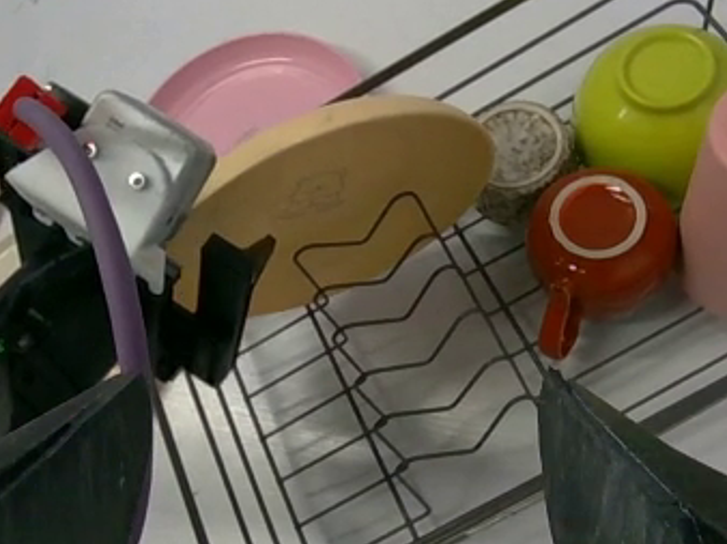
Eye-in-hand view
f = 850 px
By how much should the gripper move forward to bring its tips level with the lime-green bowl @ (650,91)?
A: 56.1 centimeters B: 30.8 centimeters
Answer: B: 30.8 centimeters
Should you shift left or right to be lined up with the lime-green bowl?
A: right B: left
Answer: A: right
